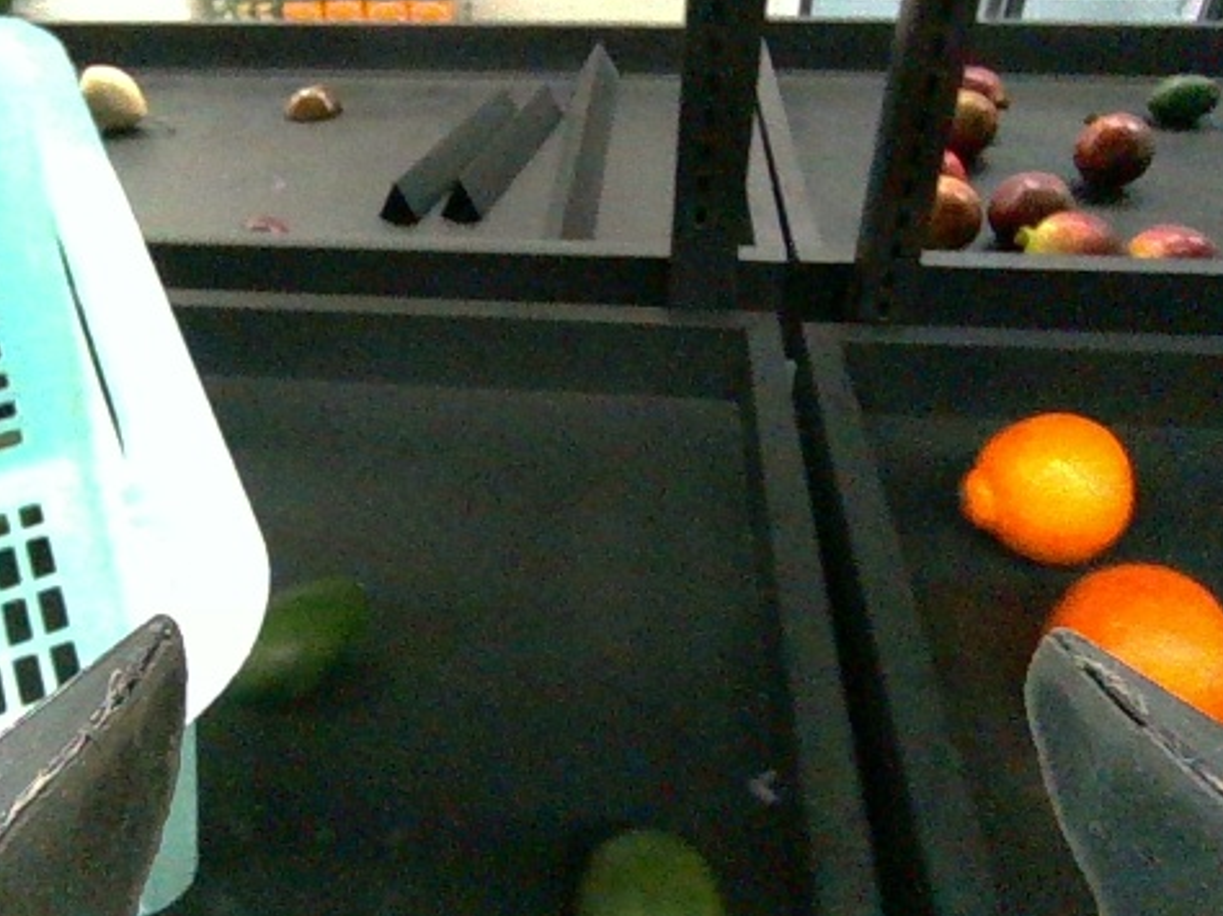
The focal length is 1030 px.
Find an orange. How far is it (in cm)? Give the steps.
Location: (1051, 481)
Edge pixels: (1014, 548), (1097, 423)
Span in the image = sqrt((1097 - 1014)^2 + (548 - 423)^2) = 150 px
Physical span: about 9.8 cm
Distance = focal length * physical span / span in the image = 1030 * 9.8 / 150 = 67.3 cm
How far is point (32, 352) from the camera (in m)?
0.404
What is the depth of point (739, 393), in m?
0.809
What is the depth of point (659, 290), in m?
0.833
